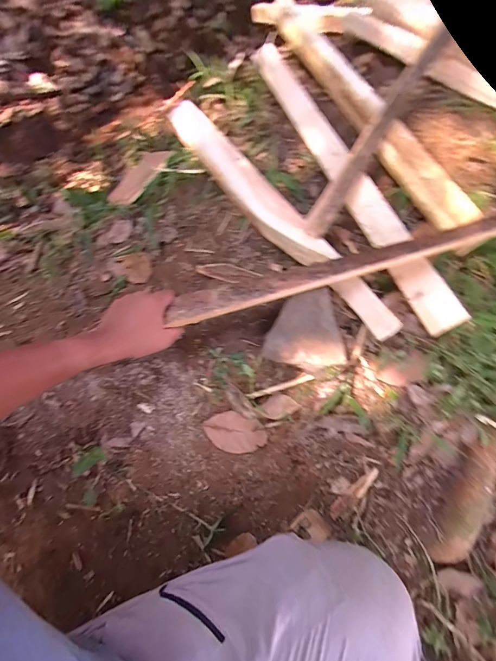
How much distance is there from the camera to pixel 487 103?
0.611m

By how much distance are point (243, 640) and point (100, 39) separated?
279.0cm

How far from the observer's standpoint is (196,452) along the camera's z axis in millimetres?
541

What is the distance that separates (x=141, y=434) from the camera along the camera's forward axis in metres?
0.528

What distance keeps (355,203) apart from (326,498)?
514 mm

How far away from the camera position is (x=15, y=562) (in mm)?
472

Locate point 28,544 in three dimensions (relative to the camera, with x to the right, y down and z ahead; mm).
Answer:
(-323, 315, 481)

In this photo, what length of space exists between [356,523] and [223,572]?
22.8 centimetres

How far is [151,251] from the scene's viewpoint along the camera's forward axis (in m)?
0.673

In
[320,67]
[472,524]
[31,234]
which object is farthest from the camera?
[31,234]

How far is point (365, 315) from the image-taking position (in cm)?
50.9

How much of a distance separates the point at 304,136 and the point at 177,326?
46.0 centimetres

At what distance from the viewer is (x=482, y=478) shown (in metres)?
0.491

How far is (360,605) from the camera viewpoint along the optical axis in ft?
1.323

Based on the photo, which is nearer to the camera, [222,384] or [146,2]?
[222,384]

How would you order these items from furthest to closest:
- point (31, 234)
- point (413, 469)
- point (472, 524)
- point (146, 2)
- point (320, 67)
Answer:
point (146, 2) → point (31, 234) → point (320, 67) → point (413, 469) → point (472, 524)

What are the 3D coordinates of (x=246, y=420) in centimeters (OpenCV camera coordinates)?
(-0.3, 14.7, 53.5)

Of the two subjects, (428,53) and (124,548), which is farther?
(428,53)

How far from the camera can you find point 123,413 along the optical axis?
53.6 cm

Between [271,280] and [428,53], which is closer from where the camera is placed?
[271,280]

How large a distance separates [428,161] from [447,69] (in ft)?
0.693

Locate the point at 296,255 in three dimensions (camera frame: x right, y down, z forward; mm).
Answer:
(82, -128, 559)

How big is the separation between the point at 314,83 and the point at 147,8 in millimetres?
1783
